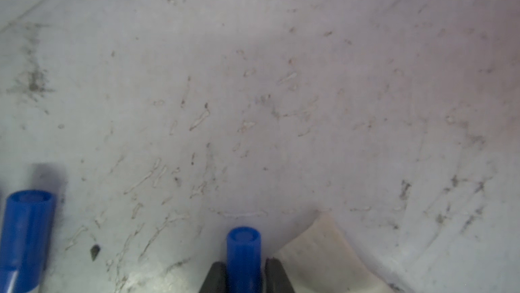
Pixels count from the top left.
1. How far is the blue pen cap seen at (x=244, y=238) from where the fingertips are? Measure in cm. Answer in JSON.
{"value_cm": 1.8}
